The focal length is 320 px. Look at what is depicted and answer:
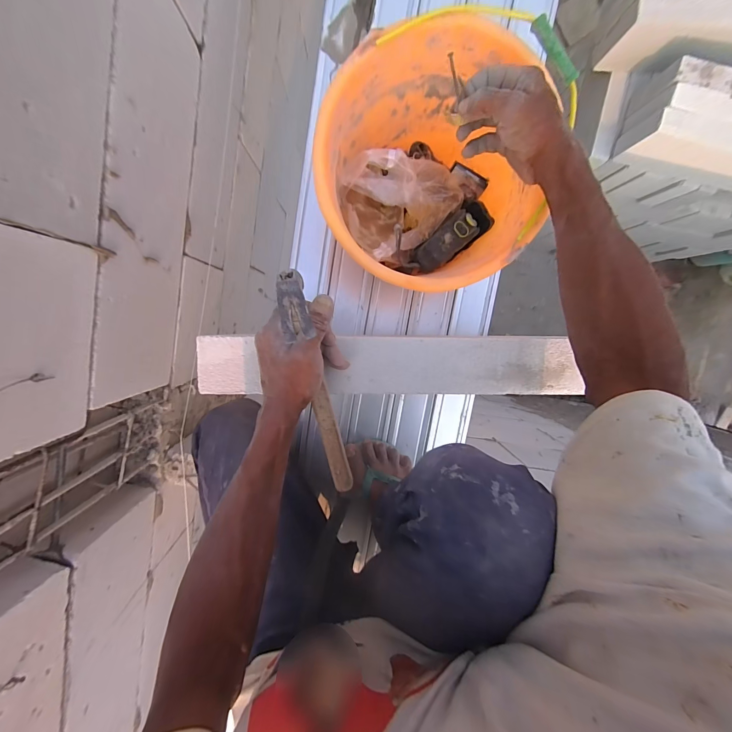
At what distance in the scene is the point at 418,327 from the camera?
61.4cm

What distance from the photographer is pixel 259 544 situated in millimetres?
322

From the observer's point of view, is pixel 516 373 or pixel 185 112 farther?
pixel 185 112

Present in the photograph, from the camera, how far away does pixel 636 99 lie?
1.084m

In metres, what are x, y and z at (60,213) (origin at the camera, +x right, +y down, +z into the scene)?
(-0.336, -0.168, 0.356)

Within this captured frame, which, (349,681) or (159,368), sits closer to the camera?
(349,681)

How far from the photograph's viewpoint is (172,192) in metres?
0.545

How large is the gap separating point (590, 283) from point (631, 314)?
0.046 metres

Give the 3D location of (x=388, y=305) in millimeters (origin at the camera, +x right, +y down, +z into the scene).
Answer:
(43, -114, 606)

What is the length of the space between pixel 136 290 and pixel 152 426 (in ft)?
0.912

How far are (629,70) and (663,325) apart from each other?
140.0 centimetres

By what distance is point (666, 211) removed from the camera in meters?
1.473

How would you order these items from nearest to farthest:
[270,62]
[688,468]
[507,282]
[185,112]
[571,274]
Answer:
[688,468], [571,274], [185,112], [270,62], [507,282]

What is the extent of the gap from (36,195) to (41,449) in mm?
285

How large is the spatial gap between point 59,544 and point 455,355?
62.9 cm

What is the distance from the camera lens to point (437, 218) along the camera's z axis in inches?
19.35

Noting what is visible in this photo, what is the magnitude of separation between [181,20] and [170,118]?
0.140 metres

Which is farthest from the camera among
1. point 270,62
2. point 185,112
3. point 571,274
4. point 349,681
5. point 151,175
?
point 270,62

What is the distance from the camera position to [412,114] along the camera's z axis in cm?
48.5

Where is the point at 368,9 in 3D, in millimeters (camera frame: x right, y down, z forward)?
(3, -591, 537)

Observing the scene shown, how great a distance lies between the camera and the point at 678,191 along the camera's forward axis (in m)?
1.290

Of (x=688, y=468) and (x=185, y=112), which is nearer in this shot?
(x=688, y=468)

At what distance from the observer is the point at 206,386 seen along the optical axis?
1.354 ft
